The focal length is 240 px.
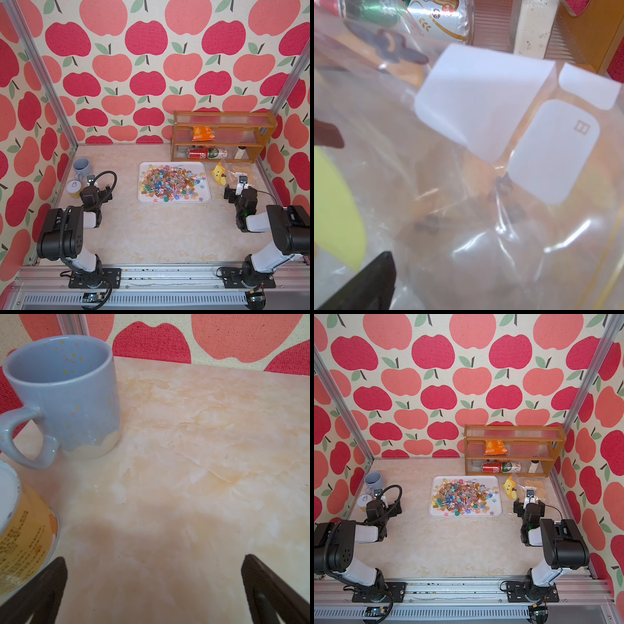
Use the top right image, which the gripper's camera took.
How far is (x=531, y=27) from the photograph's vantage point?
245mm

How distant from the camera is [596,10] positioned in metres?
0.268

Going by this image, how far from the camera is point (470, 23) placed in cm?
23.6

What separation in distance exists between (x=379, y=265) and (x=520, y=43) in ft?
0.806

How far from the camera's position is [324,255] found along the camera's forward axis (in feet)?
0.545

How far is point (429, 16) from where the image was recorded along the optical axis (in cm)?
22.6

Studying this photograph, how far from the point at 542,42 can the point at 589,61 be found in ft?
0.277

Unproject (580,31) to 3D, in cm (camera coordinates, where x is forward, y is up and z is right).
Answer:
(31.2, 16.7, 16.1)

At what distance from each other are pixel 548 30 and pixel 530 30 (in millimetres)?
22

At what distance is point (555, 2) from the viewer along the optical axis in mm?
225

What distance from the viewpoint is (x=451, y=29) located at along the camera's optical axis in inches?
9.02

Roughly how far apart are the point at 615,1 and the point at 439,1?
0.191 m

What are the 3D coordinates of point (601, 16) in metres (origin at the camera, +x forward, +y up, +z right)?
(0.260, 0.160, 0.163)

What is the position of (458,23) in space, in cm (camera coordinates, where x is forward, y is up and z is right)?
(22.6, 11.9, -0.9)

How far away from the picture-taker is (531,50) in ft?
0.875

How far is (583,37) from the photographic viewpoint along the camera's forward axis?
12.00 inches
